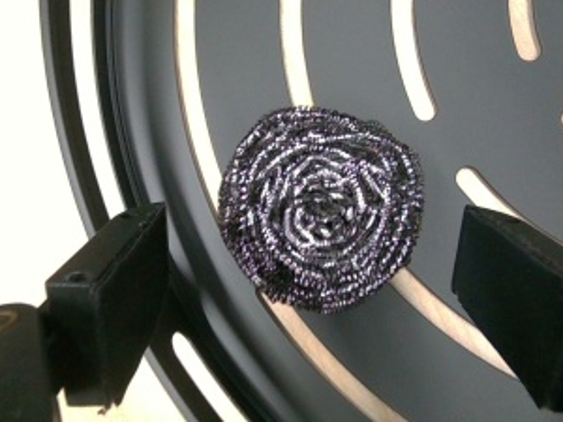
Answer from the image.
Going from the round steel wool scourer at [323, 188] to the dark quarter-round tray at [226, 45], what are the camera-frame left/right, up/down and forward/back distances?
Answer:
Left 1.2 inches; up 2.1 inches; forward 1.7 inches
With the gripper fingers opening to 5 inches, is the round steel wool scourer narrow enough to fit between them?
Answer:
Yes
